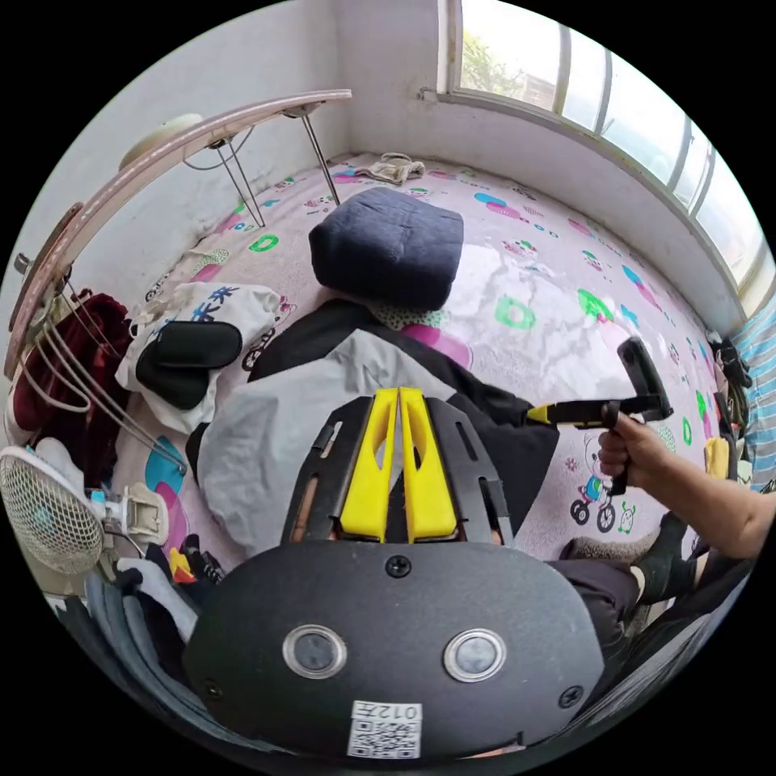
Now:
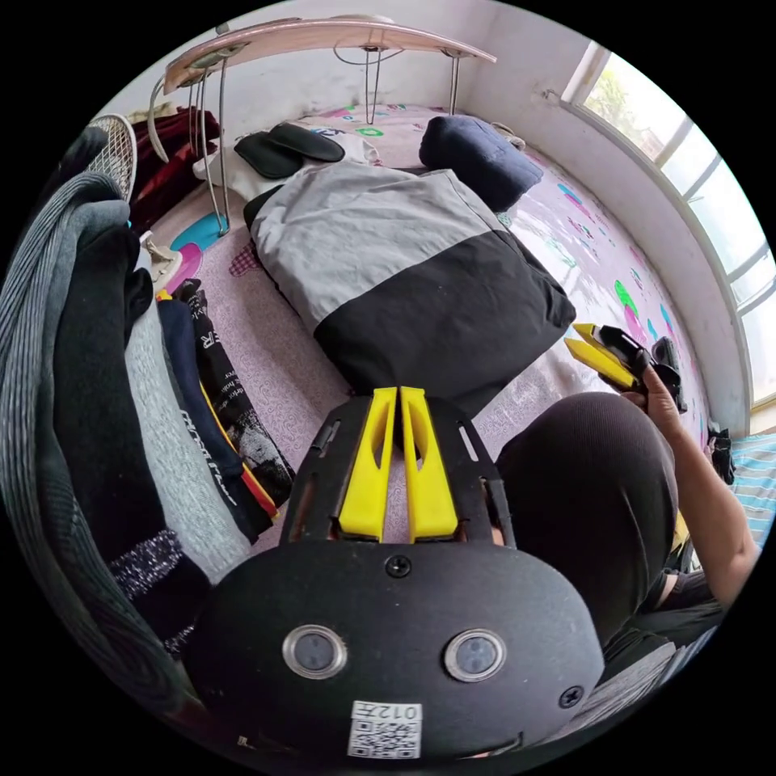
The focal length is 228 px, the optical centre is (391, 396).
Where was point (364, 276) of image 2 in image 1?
hidden
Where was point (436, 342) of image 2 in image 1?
hidden
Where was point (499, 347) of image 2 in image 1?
hidden
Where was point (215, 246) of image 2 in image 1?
[185, 491]
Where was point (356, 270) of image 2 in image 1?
hidden
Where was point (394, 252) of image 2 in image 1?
hidden
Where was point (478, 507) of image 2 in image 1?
on the gripper
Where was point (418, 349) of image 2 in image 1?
hidden
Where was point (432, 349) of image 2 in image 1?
hidden
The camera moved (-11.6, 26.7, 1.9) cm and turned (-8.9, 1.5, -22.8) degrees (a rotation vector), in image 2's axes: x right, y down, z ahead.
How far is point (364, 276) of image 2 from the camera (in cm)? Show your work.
Same point in image 1: hidden, so can't triangulate
Depth by eye: about 24.1 cm
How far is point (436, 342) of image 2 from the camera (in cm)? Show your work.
Same point in image 1: hidden, so can't triangulate
Depth by eye: about 24.3 cm
